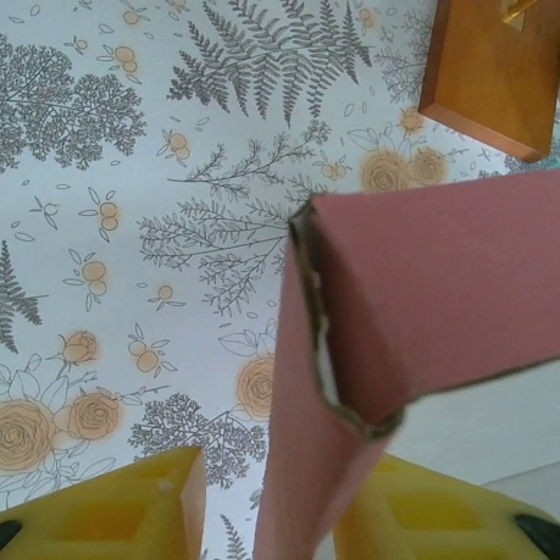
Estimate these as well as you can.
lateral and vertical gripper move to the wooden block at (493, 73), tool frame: 0.18 m to the right and 0.07 m up
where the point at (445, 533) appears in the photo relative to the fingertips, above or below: below
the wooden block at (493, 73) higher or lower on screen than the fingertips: higher
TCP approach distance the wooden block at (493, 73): 0.34 m
